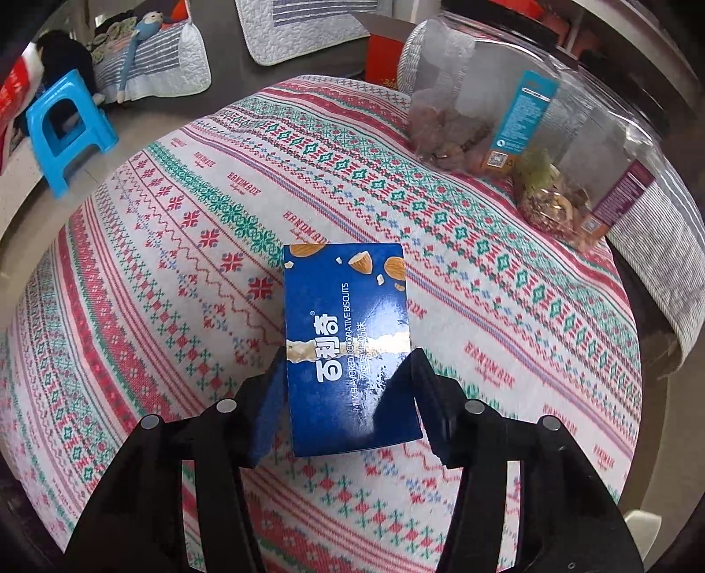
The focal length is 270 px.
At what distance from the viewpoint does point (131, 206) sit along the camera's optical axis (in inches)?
7.06

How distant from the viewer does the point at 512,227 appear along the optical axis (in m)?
0.188

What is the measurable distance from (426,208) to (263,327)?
5.40 inches

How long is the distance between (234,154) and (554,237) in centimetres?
29.9

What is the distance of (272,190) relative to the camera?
188 mm

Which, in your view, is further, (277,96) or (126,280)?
(277,96)

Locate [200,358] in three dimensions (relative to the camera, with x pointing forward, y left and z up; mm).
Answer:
(133, 87, -40)

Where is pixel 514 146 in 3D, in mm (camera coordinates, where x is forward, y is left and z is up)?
(174, -134, 118)

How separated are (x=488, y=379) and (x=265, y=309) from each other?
0.136m

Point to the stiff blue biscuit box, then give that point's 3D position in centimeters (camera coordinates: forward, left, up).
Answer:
(350,344), at (10.9, 0.1, -2.3)

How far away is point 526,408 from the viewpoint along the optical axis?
0.130 meters

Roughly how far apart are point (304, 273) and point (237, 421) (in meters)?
0.067

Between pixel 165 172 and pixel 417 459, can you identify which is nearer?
pixel 417 459

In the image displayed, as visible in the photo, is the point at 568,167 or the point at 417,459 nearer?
the point at 417,459

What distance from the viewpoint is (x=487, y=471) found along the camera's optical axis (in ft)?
0.161

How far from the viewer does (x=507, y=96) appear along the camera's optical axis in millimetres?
135

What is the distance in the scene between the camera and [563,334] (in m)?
0.152

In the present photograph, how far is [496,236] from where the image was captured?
0.595 feet
